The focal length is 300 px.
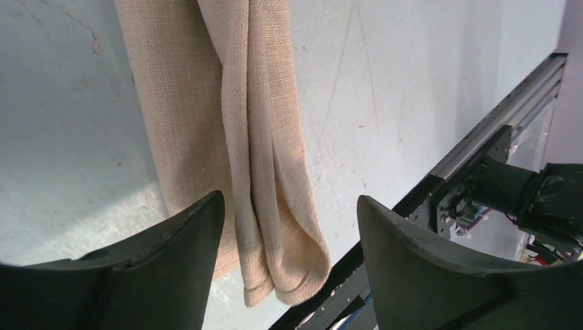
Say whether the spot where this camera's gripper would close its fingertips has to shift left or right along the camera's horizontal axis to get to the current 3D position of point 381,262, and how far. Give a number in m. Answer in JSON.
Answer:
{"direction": "right", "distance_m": 0.034}

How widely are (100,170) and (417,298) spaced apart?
143 millimetres

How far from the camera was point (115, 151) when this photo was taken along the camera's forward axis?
0.462 feet

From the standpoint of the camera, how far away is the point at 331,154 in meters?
0.232

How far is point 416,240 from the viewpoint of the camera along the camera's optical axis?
0.088 meters

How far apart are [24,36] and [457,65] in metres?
0.340

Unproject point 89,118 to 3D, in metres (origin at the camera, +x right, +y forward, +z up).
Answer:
(-0.091, 0.131, 0.021)

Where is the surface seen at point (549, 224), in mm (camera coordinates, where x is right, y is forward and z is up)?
(279, 318, -63)

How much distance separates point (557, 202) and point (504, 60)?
0.183m

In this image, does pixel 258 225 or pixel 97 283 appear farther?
pixel 258 225

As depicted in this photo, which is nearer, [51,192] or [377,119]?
[51,192]

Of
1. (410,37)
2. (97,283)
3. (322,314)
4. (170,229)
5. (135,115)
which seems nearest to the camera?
(97,283)

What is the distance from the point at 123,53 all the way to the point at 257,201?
90 mm

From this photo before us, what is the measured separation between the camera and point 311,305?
279 mm

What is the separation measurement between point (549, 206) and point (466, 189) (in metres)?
0.087

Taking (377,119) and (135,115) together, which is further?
(377,119)

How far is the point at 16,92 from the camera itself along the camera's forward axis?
11.4cm

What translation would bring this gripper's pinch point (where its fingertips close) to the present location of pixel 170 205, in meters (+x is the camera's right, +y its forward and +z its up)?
(-0.064, 0.009, -0.003)

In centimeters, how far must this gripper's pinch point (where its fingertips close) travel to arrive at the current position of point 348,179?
11.6

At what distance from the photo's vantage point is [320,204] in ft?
0.795

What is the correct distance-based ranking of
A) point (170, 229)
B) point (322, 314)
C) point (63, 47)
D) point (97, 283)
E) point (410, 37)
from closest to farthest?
point (97, 283), point (170, 229), point (63, 47), point (410, 37), point (322, 314)

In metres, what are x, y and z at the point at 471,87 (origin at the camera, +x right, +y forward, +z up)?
(0.206, 0.339, 0.091)

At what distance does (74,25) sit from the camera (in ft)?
0.389

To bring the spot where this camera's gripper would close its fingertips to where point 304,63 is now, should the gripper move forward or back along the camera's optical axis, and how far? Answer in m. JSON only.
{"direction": "forward", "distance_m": 0.041}

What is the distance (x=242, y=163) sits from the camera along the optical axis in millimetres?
136

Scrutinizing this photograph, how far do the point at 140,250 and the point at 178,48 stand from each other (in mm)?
98

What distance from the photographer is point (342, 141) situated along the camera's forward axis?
23.6cm
